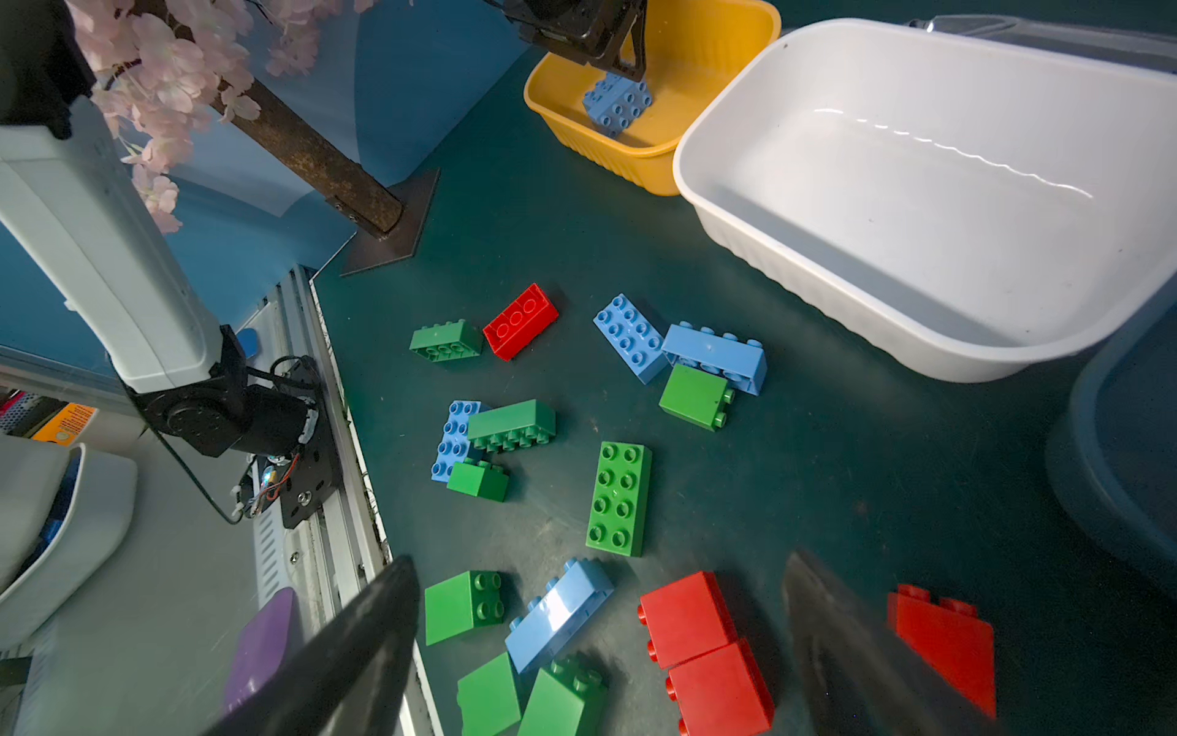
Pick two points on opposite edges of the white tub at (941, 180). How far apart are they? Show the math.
Actual size ≈ 19.3 cm
Opposite edges: (900, 361), (956, 37)
Size in the image = √((956 − 900)² + (361 − 37)²) = 329 px
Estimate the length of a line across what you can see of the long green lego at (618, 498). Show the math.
Actual size ≈ 3.4 cm
Opposite edges: (593, 495), (646, 502)
Size in the image = √((646 − 593)² + (502 − 495)²) = 53 px
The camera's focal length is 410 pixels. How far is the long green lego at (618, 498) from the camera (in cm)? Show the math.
Distance = focal length × actual size ÷ size in the image = 410 × 3.4 ÷ 53 = 26.3 cm
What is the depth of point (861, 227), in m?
0.288
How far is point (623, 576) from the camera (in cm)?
26.3
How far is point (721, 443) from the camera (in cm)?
27.2
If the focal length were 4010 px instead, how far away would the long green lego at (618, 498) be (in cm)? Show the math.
Distance = focal length × actual size ÷ size in the image = 4010 × 3.4 ÷ 53 = 257.2 cm
